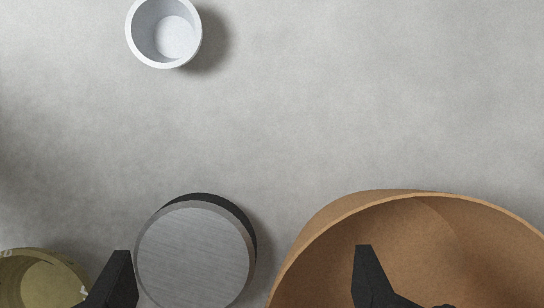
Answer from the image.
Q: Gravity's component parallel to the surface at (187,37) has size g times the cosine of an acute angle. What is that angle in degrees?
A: 90
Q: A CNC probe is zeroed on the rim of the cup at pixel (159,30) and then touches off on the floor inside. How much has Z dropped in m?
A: 0.028
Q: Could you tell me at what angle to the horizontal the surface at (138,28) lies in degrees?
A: 80
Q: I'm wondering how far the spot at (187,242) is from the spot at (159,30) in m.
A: 0.150
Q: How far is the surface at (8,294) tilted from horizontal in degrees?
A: 58
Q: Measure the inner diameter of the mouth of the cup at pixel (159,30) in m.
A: 0.042
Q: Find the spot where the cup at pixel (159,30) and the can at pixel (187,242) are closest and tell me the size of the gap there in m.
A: 0.089
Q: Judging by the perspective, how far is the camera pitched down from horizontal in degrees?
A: 84
